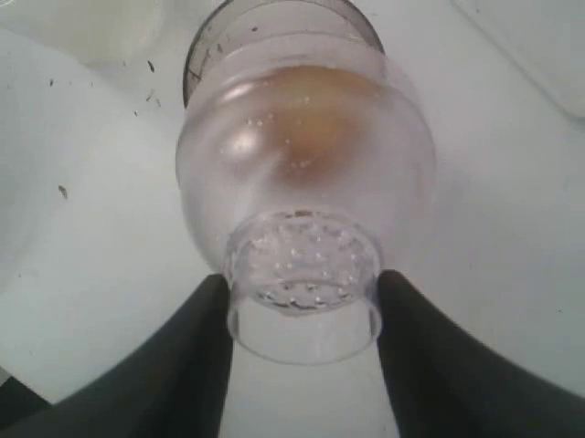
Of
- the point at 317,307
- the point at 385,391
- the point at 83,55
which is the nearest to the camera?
the point at 385,391

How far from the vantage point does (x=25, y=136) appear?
1.155 feet

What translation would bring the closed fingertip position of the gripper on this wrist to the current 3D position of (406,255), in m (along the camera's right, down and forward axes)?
(0.083, 0.008, 0.211)

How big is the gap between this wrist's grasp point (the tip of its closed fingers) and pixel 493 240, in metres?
0.25

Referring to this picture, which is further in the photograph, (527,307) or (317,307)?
(527,307)

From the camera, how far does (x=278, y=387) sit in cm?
6.9

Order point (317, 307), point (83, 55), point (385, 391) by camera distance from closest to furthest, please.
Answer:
point (385, 391), point (317, 307), point (83, 55)

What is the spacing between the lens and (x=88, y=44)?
0.989 feet

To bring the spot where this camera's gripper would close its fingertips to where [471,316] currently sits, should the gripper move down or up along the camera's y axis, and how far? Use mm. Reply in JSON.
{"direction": "down", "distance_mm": 51}

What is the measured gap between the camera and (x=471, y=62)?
32.5cm

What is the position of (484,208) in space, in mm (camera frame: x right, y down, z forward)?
(139, 7, 326)

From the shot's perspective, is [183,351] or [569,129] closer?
[183,351]

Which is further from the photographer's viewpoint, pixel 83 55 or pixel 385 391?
pixel 83 55

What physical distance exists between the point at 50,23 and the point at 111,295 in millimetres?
197

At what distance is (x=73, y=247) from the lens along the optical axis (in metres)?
0.35

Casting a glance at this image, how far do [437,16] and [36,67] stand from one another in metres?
0.30

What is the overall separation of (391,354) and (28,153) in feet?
1.13

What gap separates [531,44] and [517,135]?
6.4 centimetres

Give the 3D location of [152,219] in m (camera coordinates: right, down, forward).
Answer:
(-0.107, 0.016, 0.346)

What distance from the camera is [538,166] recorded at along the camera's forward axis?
32.3cm

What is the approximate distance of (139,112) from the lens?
13.57 inches

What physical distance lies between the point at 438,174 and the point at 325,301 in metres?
0.25

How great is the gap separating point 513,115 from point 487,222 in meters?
0.08

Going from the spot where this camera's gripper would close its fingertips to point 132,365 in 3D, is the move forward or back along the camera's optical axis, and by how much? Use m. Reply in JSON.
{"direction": "back", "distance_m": 0.043}

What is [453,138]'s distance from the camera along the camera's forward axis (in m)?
0.33

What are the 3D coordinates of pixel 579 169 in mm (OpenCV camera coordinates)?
(203, -21, 320)

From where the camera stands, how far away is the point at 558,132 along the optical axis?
321 mm
